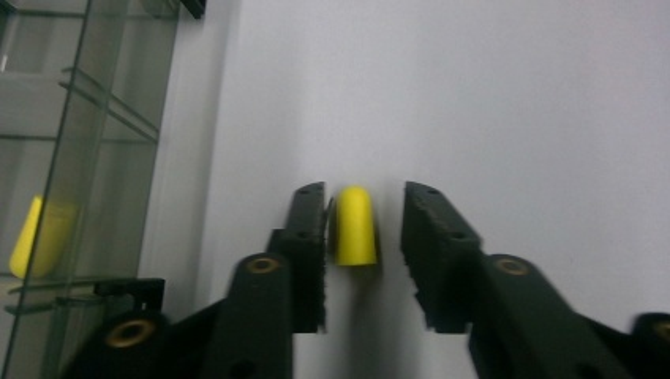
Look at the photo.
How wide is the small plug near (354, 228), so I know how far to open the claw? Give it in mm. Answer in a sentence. The real-world width of the small plug near (354, 228) is close to 11 mm.
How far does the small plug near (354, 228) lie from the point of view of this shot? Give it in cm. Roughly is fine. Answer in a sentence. Along the camera's viewing axis, the small plug near (354, 228) is 10 cm out.
